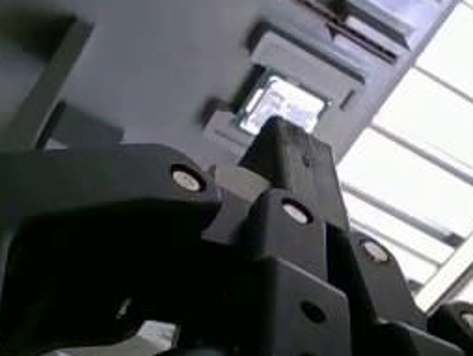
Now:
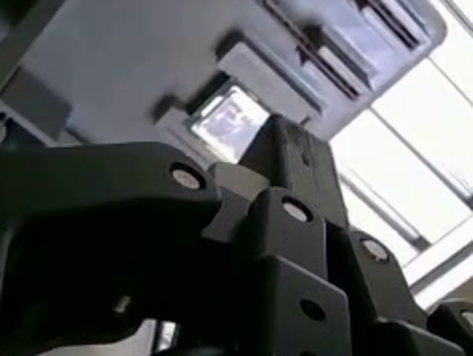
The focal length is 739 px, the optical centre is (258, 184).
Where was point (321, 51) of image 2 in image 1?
[348, 21]
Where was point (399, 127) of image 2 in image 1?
[449, 79]
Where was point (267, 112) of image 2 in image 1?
[310, 94]
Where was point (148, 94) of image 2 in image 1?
[191, 101]
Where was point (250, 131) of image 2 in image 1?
[298, 116]
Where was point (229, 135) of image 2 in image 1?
hidden
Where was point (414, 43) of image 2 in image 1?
out of view
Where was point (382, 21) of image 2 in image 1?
out of view
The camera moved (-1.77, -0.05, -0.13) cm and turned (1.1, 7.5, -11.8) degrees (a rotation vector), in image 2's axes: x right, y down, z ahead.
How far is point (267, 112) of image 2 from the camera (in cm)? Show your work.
Same point in image 1: (310, 94)
Lens distortion: small
With the camera's turn undone = (310, 94) rotated by (-1.1, -7.5, 11.8) degrees = (230, 111)
Disparity in x = 230 - 267 = -37 px
Pixels from centre = 230 - 258 = -28 px
Depth = (focal length * move right - pixels from centre * move ahead) / disparity = (739 * (-1.77) - (-28) * (-0.13)) / (-37) = (-1308.03 - 3.64) / (-37) = -1311.67 / (-37) = 35.5 cm
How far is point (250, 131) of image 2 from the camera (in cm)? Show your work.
Same point in image 1: (298, 116)
Lens distortion: small
With the camera's turn undone = (298, 116) rotated by (-1.1, -7.5, 11.8) degrees = (213, 130)
Disparity in x = 213 - 250 = -37 px
Pixels from centre = 213 - 258 = -45 px
Depth = (focal length * move right - pixels from centre * move ahead) / disparity = (739 * (-1.77) - (-45) * (-0.13)) / (-37) = (-1308.03 - 5.85) / (-37) = -1313.88 / (-37) = 35.5 cm
